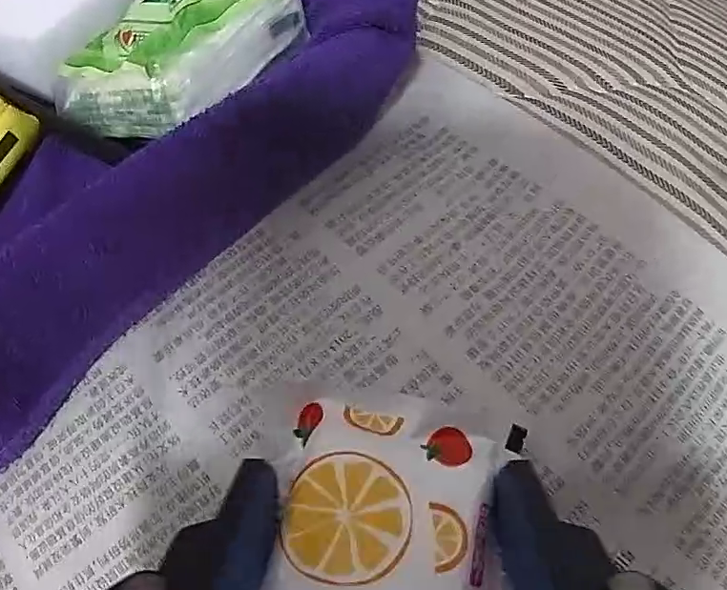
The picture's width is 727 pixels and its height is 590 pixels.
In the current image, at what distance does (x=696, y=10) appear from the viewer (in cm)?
23.3

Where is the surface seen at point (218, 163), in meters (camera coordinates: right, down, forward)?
(-0.035, -0.032, 0.137)

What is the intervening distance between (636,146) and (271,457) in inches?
5.90

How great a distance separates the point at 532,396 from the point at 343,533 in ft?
0.178

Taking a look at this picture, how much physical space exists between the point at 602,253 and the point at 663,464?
0.060 m

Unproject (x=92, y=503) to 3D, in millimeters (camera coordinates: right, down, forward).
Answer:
(-64, 48, 121)

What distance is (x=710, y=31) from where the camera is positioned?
22.2cm

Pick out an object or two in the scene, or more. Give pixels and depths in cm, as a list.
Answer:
- purple towel (167, 229): 13.7 cm
- fruit-print pack (386, 539): 10.8 cm
- newspaper (587, 334): 13.9 cm

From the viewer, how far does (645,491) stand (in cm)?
11.8

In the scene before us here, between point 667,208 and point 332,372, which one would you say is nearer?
point 332,372

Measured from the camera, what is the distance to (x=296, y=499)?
0.370 ft

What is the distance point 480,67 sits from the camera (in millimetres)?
199

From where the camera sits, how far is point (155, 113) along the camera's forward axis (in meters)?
0.135

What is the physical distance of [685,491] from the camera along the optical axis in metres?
0.117

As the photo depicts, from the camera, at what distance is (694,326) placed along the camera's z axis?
0.454 ft

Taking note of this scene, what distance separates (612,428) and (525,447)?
22 mm

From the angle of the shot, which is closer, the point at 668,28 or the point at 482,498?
the point at 482,498

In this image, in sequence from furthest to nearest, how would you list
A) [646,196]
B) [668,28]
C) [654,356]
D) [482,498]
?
[668,28], [646,196], [654,356], [482,498]
